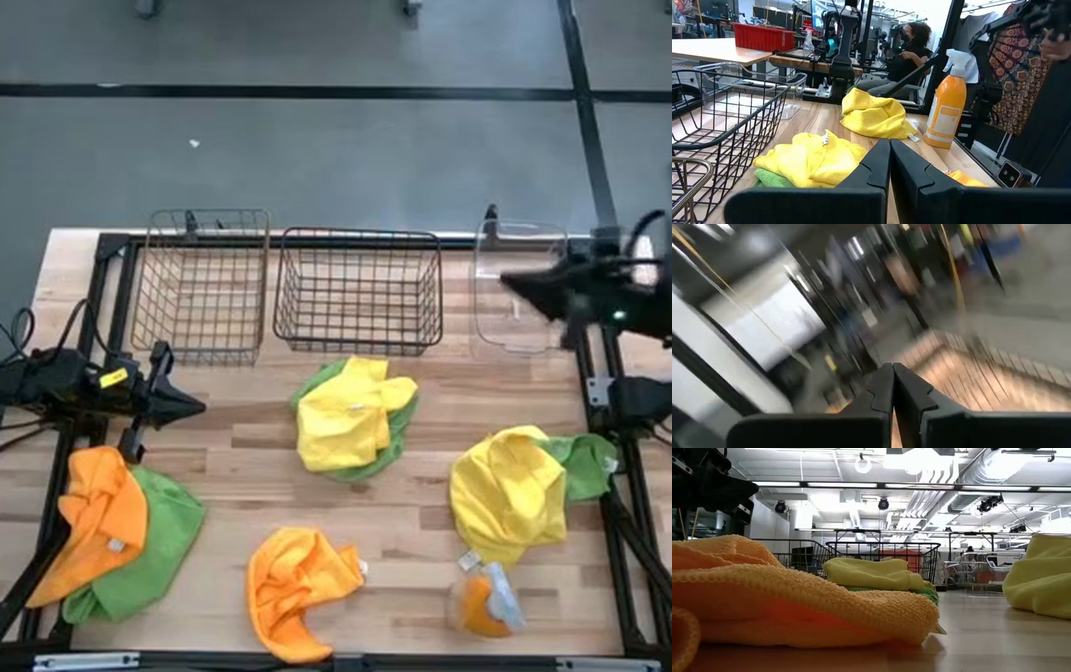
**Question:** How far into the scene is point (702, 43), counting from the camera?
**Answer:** 1665 mm.

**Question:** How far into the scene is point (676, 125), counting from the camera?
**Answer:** 446 mm.

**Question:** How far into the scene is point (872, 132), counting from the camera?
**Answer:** 544 mm.

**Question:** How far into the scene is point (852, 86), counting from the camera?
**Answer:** 783 mm.

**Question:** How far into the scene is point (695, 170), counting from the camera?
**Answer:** 329 mm.

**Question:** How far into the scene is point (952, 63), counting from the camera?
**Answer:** 532 mm.

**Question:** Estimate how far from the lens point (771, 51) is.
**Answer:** 1864 mm.

